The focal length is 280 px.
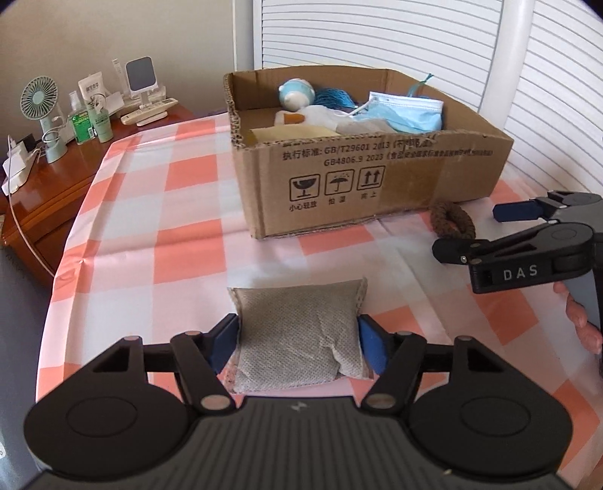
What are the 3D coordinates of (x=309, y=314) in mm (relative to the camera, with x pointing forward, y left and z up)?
(146, -6, -32)

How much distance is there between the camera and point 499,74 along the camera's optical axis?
287mm

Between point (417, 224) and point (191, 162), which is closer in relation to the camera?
point (417, 224)

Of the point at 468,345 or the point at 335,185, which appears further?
the point at 335,185

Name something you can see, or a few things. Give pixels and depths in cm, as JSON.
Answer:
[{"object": "grey pouch", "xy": [298, 332], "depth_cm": 14.1}]

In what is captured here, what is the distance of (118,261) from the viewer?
189 mm

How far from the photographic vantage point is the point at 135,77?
0.451m

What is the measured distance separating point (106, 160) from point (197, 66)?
637 mm

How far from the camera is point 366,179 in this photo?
187 mm

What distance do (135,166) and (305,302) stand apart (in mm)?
269

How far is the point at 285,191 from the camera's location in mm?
176

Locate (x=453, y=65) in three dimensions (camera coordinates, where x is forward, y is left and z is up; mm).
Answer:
(370, -283, 345)

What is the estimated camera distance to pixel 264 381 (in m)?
0.132

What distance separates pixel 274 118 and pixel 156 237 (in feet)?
0.712

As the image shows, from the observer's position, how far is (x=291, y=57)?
674mm

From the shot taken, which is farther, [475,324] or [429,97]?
[429,97]

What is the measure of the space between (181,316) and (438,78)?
0.564 m

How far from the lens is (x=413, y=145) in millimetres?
174
